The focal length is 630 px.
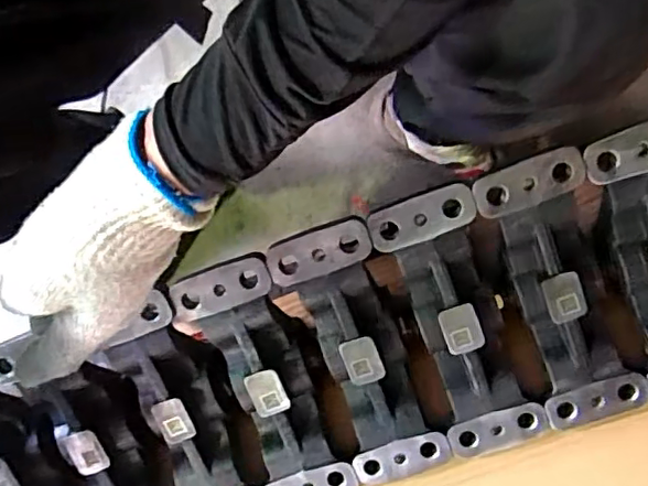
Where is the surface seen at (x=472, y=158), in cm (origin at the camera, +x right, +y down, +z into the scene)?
(15.6, -9.0, 66.5)

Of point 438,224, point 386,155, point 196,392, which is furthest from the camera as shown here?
point 386,155

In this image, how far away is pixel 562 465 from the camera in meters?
0.56

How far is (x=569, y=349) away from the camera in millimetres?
511

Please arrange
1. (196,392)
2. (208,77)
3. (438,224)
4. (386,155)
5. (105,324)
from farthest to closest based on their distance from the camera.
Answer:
(386,155) → (196,392) → (438,224) → (105,324) → (208,77)

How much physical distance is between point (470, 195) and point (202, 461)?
31.6 centimetres

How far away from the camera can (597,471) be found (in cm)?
54.9

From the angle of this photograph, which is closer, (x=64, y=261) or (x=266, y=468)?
(x=64, y=261)

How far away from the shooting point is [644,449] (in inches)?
21.50

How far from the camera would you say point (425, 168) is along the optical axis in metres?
0.75

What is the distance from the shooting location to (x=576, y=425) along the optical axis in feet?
1.71

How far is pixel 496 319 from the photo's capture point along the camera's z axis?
1.712 ft

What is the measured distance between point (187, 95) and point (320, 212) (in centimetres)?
48.3

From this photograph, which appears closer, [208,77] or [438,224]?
[208,77]

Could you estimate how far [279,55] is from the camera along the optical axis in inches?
10.55

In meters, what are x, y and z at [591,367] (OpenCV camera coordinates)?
(0.218, 0.101, 0.511)

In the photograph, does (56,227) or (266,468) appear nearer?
(56,227)

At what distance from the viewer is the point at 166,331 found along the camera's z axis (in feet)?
1.68

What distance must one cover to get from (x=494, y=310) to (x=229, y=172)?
12.03 inches

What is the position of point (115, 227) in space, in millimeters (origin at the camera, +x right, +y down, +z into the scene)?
(-95, -7, 291)

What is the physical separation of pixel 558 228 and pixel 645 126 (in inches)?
3.85

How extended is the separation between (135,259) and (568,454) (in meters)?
0.43

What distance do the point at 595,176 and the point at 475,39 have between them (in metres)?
0.19
